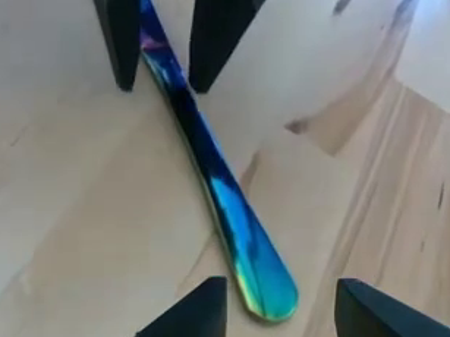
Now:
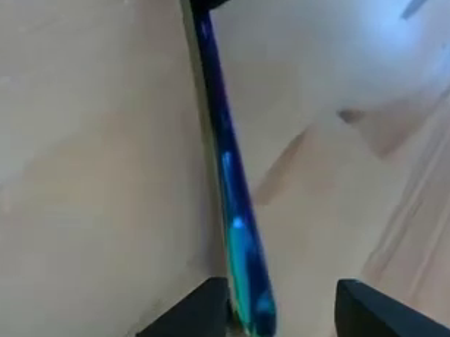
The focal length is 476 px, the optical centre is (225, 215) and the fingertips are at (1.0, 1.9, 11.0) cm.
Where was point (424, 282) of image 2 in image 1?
[389, 257]
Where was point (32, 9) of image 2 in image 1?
[8, 125]
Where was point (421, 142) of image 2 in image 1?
[370, 127]
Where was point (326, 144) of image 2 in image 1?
[280, 158]
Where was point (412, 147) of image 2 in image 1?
[362, 135]
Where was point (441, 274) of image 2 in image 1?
[406, 244]
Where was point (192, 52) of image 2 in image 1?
[157, 105]
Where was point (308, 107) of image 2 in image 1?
[258, 130]
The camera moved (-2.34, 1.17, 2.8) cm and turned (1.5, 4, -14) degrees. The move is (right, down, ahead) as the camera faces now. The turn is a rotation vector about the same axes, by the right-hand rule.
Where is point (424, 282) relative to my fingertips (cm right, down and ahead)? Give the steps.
Match in image 1: (389, 257)
Lens distortion: small
With the camera's turn undone = (389, 257) rotated by (-1.5, -4, 14) degrees = (337, 302)
Disparity in x = 337 - 424 = -87 px
Pixels from centre = 337 - 225 = 112 px
Depth = (focal length × move right - pixels from centre × move ahead) / disparity = (476 × (-2.34) - 112 × 2.8) / (-87) = (-1113.84 - 313.6) / (-87) = -1427.44 / (-87) = 16.4 cm
Right of the camera = (x - centre x) × depth / focal length = (424 - 225) × 16.4 / 476 = 6.9 cm
Down from the camera = (y - centre y) × depth / focal length = (282 - 215) × 16.4 / 476 = 2.3 cm
Offset = (right, down, depth) - fingertips = (6.9, 2.3, 16.4) - (1.0, 1.9, 11.0) = (5.9, 0.4, 5.4) cm
Would closing now pinch that exact spot? no
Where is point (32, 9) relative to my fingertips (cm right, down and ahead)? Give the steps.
Match in image 1: (8, 125)
Lens distortion: small
With the camera's turn undone = (8, 125) rotated by (-1.5, -4, 14) degrees = (-4, 80)
Disparity in y = 80 - 9 = 71 px
Pixels from centre = 80 - 215 = -135 px
Depth = (focal length × move down - pixels from centre × move ahead) / disparity = (476 × 1.17 - (-135) × 2.8) / 71 = (556.92 - (-378)) / 71 = 934.92 / 71 = 13.2 cm
Right of the camera = (x - centre x) × depth / focal length = (32 - 225) × 13.2 / 476 = -5.4 cm
Down from the camera = (y - centre y) × depth / focal length = (9 - 215) × 13.2 / 476 = -5.7 cm
Offset = (right, down, depth) - fingertips = (-5.4, -5.7, 13.2) - (1.0, 1.9, 11.0) = (-6.4, -7.6, 2.2) cm
Would closing now pinch that exact spot? no
